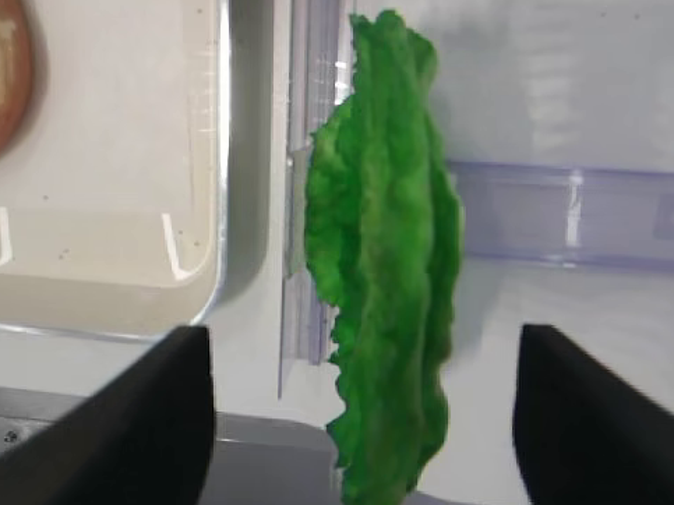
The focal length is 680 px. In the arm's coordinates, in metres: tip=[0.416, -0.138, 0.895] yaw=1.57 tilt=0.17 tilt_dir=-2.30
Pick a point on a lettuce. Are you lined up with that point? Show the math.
Lettuce: at (381, 201)
Where the gripper would land: (372, 332)
Error right in the picture ~ 0.000 m
Error up in the picture ~ 0.025 m
Picture right, in the arm's axes = (cos(yaw), sin(yaw)) = (cos(1.57), sin(1.57)) = (0.001, 1.000)
Picture up, in the arm's axes = (-sin(yaw), cos(yaw)) = (-1.000, 0.001)
Move = error right * picture right + error up * picture up = 0.000 * (0.001, 1.000) + 0.025 * (-1.000, 0.001) = (-0.025, 0.000) m
Goal = tip + move = (0.416, -0.138) + (-0.025, 0.000) = (0.391, -0.138) m
Distance to move = sqrt((-0.025)**2 + 0.000**2) = 0.025 m
Lined up (within 0.02 m)? 0.025 >= 0.02, so no
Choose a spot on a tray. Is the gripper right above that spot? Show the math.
Tray: at (90, 230)
Where the gripper would land: (372, 332)
Error right in the picture ~ -0.113 m
Error up in the picture ~ -0.010 m (measured in the arm's xy plane; from this camera angle, the point appears above the landing spot)
Picture right, in the arm's axes = (cos(yaw), sin(yaw)) = (cos(1.57), sin(1.57)) = (0.001, 1.000)
Picture up, in the arm's axes = (-sin(yaw), cos(yaw)) = (-1.000, 0.001)
Move = error right * picture right + error up * picture up = -0.113 * (0.001, 1.000) + (-0.010) * (-1.000, 0.001) = (0.010, -0.113) m
Goal = tip + move = (0.416, -0.138) + (0.010, -0.113) = (0.426, -0.251) m
Distance to move = sqrt(0.010**2 + (-0.113)**2) = 0.113 m
Lined up (within 0.02 m)? 0.113 >= 0.02, so no
